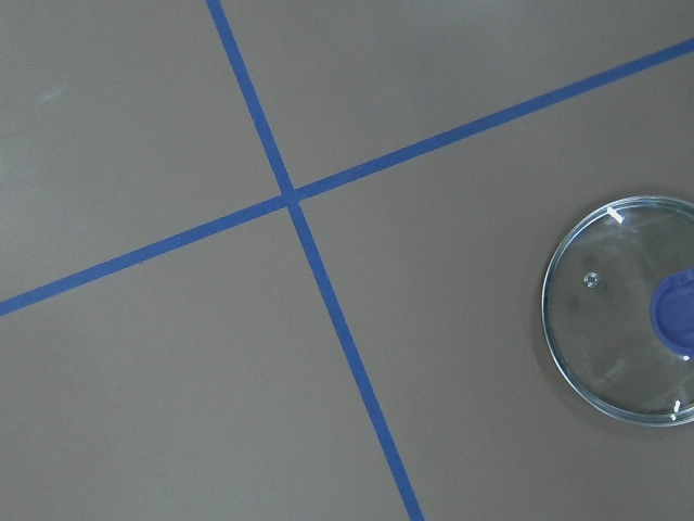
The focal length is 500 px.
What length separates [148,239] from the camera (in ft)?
1.25

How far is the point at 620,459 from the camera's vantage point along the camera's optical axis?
0.38 meters

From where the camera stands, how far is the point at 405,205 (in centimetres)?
38.8

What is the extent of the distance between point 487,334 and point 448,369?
1.57 inches

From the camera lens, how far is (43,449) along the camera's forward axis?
1.211ft

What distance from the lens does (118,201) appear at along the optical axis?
0.38 m

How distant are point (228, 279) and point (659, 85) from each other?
0.37m

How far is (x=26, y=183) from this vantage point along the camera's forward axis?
0.38 m

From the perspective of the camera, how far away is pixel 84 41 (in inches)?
15.27

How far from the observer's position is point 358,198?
38.7 cm

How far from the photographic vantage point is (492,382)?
15.00 inches

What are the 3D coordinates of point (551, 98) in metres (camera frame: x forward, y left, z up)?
(0.396, -0.161, 0.129)

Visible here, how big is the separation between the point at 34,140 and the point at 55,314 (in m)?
0.13

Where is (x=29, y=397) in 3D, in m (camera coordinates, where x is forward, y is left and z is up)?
(0.371, 0.235, -0.100)

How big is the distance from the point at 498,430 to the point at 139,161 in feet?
1.11

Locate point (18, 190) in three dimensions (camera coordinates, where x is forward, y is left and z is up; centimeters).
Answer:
(38.0, 24.8, 5.5)

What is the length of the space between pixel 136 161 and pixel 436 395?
0.29 m

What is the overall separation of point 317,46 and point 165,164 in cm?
14.9
